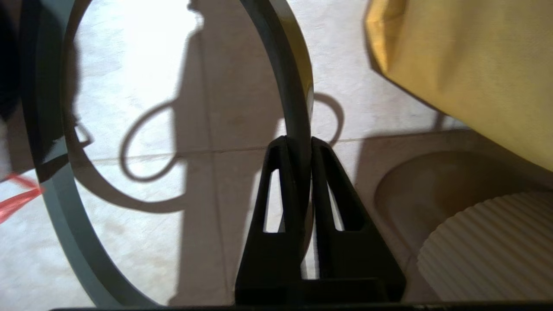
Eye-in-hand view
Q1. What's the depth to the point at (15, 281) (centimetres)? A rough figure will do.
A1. around 33 centimetres

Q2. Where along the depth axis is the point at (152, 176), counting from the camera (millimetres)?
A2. around 303 millimetres

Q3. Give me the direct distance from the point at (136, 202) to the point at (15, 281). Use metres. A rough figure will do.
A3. around 0.18 metres

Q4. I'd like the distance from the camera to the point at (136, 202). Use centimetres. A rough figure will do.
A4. around 31 centimetres

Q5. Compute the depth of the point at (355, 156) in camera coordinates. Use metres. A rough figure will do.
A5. around 0.36 metres

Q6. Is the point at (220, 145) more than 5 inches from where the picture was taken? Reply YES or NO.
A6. YES

